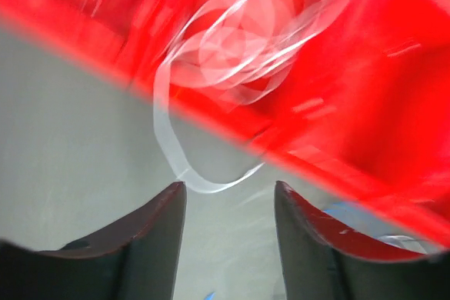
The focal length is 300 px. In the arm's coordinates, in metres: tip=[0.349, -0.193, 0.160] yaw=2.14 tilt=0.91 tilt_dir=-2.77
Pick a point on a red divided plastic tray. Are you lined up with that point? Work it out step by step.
Red divided plastic tray: pixel (366, 118)
Where the gripper would land, going straight down: (195, 173)
Gap right in the image ≈ 0.180 m
Gap up in the image ≈ 0.055 m
Image right, in the arm's axes = (cos(yaw), sin(yaw)) = (cos(2.14), sin(2.14)) = (-0.539, 0.842)
Image up, in the arm's axes = (-sin(yaw), cos(yaw)) = (-0.842, -0.539)
Move = gap right * image right + gap up * image up = 0.180 * (-0.539, 0.842) + 0.055 * (-0.842, -0.539) = (-0.143, 0.122) m
Goal = tip + move = (0.349, -0.193) + (-0.143, 0.122) = (0.206, -0.071) m
Length of the move = sqrt((-0.143)^2 + 0.122^2) = 0.188 m
Lined up (within 0.02 m)? 0.188 >= 0.02, so no
